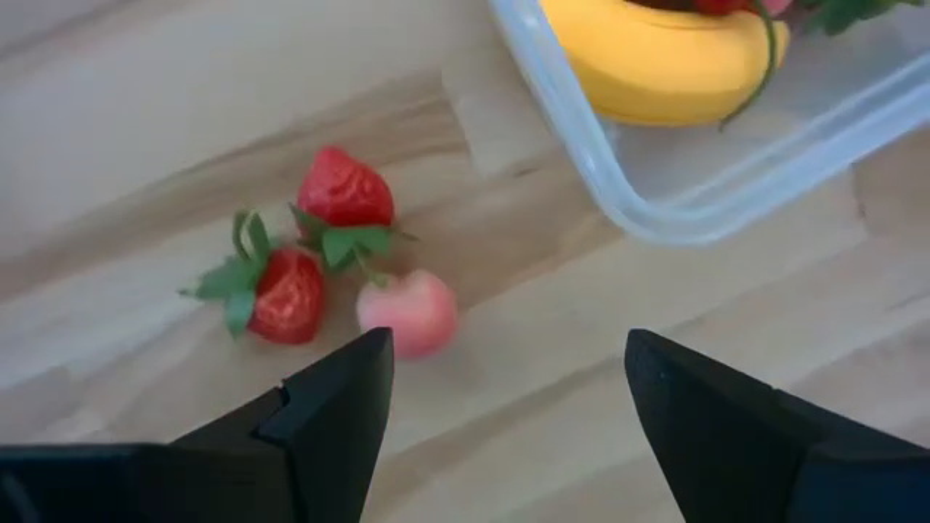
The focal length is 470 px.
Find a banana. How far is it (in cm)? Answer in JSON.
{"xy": [661, 60], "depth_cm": 15.6}
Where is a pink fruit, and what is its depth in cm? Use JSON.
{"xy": [409, 311], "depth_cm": 15.8}
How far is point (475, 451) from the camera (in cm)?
19.9
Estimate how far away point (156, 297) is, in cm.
17.0
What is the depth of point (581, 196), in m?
0.185
